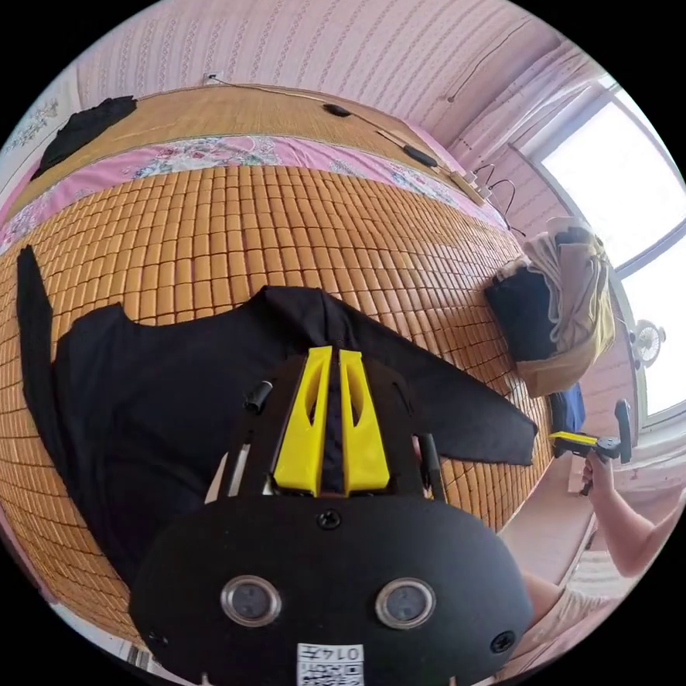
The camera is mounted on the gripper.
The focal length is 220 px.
What's the range from the camera to the point at (172, 395), in cm? Answer: Maybe 15.6 cm.
At what distance from the camera does the black long sleeve at (157, 402) appear, in cm? Answer: Its depth is about 14.7 cm.
How far from the camera would you say the cuff at (517, 438) is, in cm? Answer: About 31.2 cm from the camera.
What's the camera's distance to the point at (477, 379), in cm? Answer: 30.8 cm, roughly.
depth of the point at (227, 260)
Give it in cm. Answer: Close to 22.3 cm.
